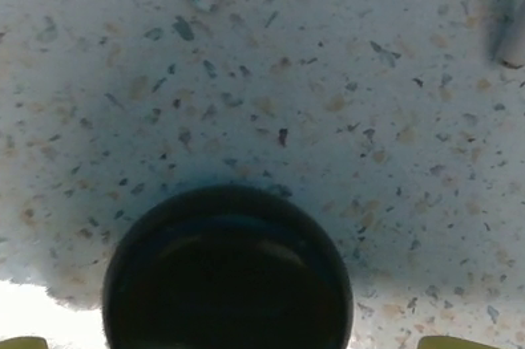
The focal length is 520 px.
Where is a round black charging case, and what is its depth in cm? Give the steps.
Pixel: (226, 301)
Opposite edges: (103, 305), (352, 305)
Size in the image = 352 - 103 = 249 px
Physical size ≈ 4.9 cm
Distance from the camera = focal length × physical size / size in the image = 520 × 4.9 / 249 = 10.2 cm
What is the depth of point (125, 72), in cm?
10.5
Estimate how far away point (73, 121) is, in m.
0.11
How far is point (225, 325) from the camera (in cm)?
10.0
